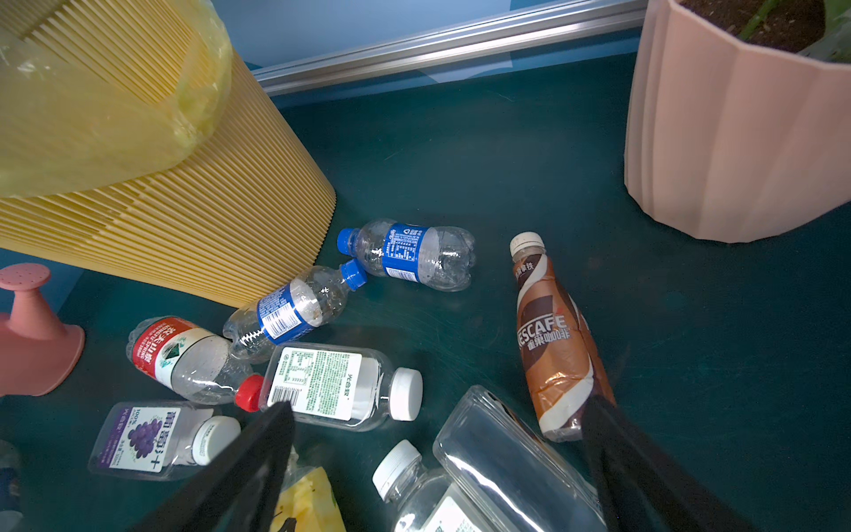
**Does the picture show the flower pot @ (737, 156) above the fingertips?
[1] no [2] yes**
[2] yes

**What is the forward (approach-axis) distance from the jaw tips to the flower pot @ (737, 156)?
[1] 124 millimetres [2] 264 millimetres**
[1] 124 millimetres

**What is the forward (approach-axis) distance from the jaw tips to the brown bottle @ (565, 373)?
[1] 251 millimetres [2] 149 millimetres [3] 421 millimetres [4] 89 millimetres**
[4] 89 millimetres

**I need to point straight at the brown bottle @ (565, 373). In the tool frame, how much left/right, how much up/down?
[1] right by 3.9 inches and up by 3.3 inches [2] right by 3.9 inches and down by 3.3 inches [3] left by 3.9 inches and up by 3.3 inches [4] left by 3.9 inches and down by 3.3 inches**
[2] right by 3.9 inches and down by 3.3 inches

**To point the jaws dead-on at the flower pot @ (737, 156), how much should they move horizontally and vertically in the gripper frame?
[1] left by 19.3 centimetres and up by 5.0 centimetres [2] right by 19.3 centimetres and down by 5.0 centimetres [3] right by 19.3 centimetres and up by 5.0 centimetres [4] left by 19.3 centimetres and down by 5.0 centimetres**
[3] right by 19.3 centimetres and up by 5.0 centimetres

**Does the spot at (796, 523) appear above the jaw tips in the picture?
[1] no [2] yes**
[1] no

